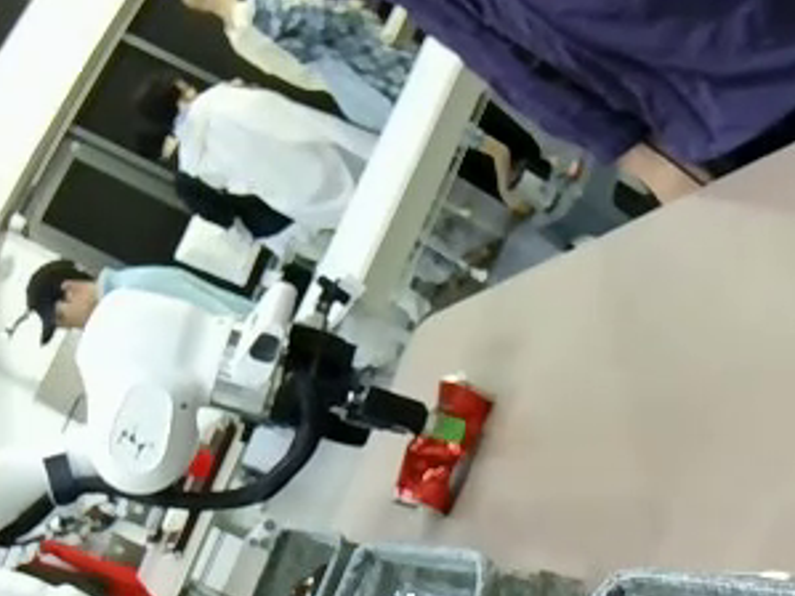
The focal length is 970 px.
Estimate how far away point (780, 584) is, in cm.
30.9
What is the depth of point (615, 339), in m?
0.696
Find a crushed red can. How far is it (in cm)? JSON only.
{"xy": [434, 456], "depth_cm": 84.0}
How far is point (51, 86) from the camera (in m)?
5.933
